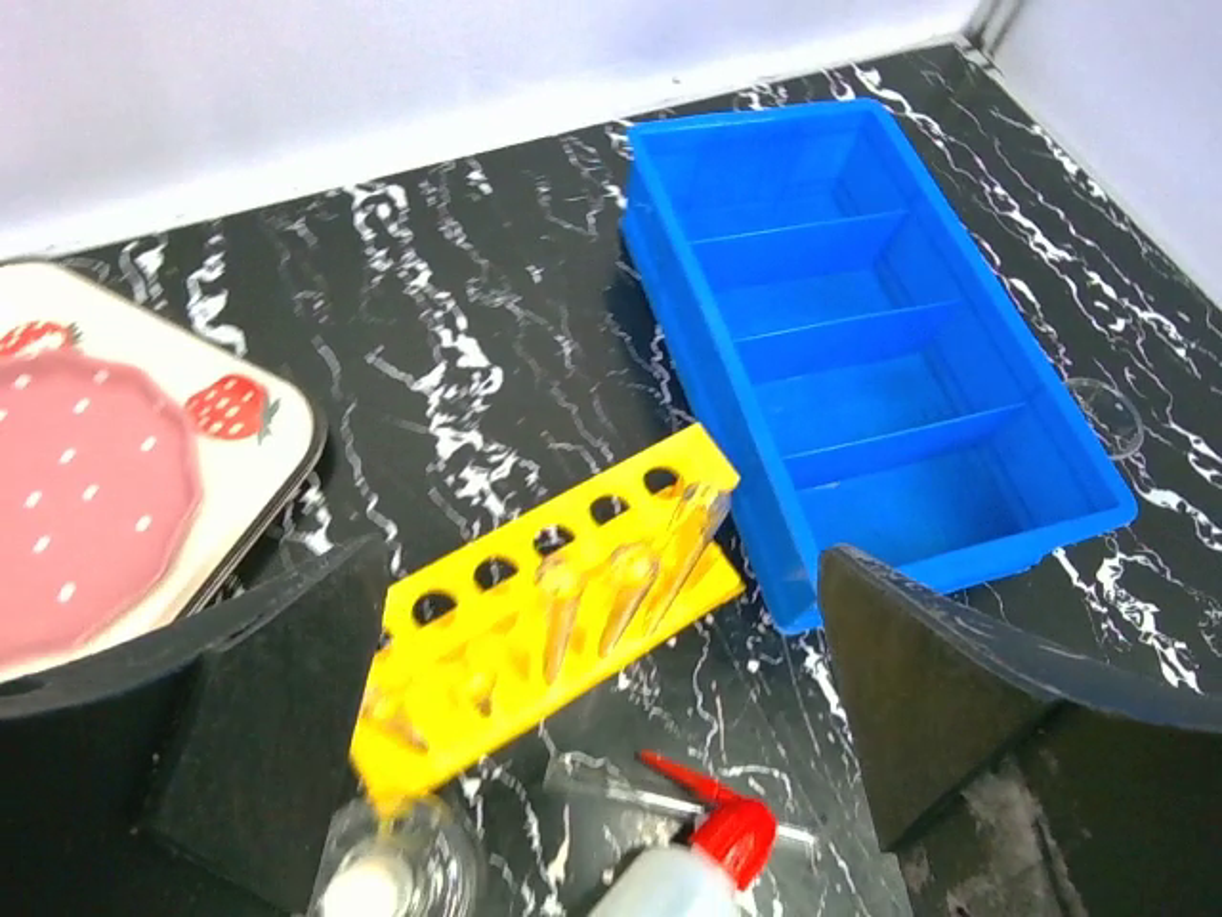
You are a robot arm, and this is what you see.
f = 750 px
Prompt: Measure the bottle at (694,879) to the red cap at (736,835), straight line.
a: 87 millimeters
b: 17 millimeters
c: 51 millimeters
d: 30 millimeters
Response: d

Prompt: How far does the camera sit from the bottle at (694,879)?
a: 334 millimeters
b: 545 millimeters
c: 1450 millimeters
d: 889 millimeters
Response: a

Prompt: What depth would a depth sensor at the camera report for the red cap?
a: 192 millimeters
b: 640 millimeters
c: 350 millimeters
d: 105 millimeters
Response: c

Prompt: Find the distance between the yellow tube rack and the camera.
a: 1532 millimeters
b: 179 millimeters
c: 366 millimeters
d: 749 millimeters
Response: c

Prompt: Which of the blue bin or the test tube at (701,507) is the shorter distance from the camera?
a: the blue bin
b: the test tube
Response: b

